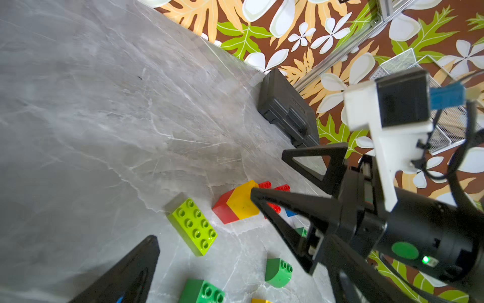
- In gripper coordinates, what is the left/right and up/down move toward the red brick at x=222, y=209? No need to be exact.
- Move 1 inch to the left and 4 inches down.
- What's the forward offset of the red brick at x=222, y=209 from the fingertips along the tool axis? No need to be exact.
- I'd say 5 inches.
